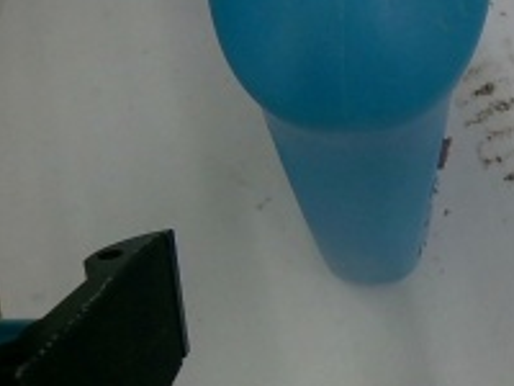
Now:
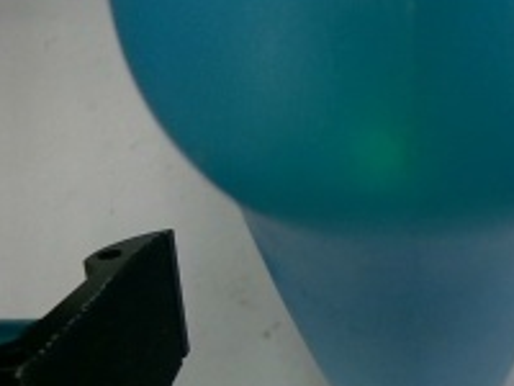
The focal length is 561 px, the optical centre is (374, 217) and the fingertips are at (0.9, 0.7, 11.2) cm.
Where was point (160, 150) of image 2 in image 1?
[171, 57]
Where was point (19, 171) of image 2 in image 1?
[47, 70]
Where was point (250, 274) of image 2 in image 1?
[249, 159]
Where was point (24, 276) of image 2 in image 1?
[59, 159]
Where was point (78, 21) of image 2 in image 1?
out of view
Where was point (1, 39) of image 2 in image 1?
out of view
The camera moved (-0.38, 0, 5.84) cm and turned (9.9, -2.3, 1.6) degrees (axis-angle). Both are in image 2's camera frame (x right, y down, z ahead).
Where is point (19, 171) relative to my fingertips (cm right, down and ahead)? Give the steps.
Same point in image 1: (47, 70)
Lens distortion: small
Corrected for the turn = (47, 70) rotated by (-9.9, 2.3, -1.6) degrees = (83, 180)
Disparity in x = 83 - 19 = 64 px
Pixels from centre = 83 - 374 = -291 px
Depth = (focal length · move right - pixels from centre · move ahead) / disparity = (561 · (-0.38) - (-291) · 5.84) / 64 = (-213.18 - (-1699.44)) / 64 = 1486.26 / 64 = 23.2 cm
Right of the camera ≈ -14.8 cm
Down from the camera ≈ -2.0 cm
From the fingertips = (right, down, depth) - fingertips = (-14.8, -2.0, 23.2) - (0.9, 0.7, 11.2) = (-15.7, -2.7, 12.0) cm
Between the fingers? no
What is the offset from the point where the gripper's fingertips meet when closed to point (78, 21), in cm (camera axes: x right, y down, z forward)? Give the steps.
Same point in image 1: out of view, so can't triangulate
Depth by eye ≈ 27.0 cm
Right of the camera ≈ -14.4 cm
Down from the camera ≈ -9.5 cm
From the fingertips = (right, down, depth) - fingertips = (-14.4, -9.5, 27.0) - (0.9, 0.7, 11.2) = (-15.3, -10.2, 15.8) cm
Between the fingers? no
